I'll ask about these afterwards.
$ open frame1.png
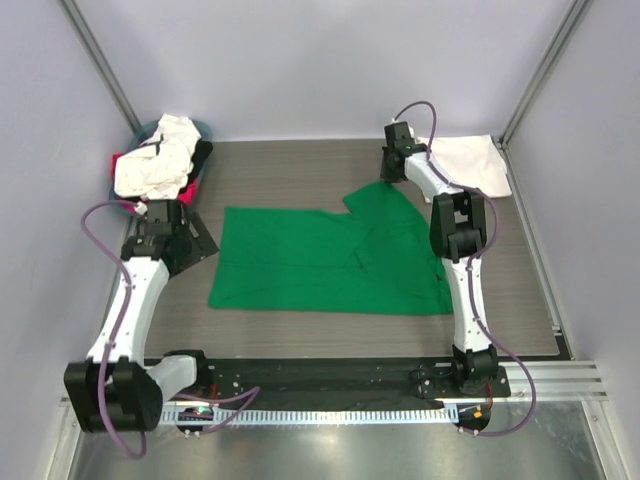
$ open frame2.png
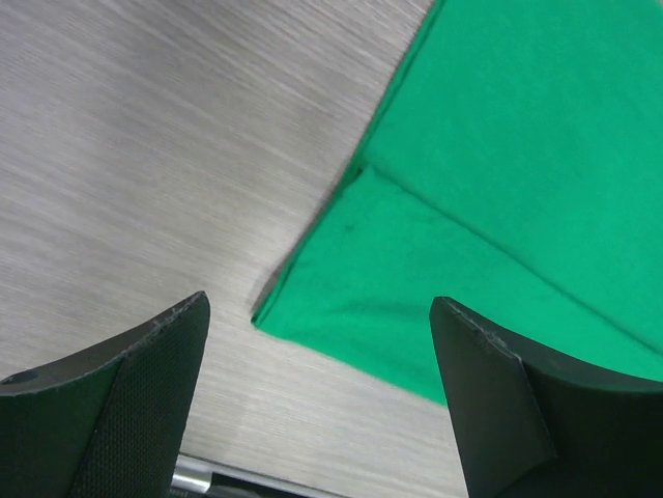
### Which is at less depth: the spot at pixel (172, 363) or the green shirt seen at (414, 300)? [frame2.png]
The spot at pixel (172, 363)

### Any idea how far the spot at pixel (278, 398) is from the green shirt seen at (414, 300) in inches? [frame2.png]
Approx. 4.9 in

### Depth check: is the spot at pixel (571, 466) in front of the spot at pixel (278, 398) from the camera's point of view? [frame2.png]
Yes

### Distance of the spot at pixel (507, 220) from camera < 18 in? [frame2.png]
Yes

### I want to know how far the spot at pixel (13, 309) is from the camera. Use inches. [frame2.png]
Approx. 9.9 in

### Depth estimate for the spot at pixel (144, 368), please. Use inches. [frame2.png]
Approx. 3.7 in

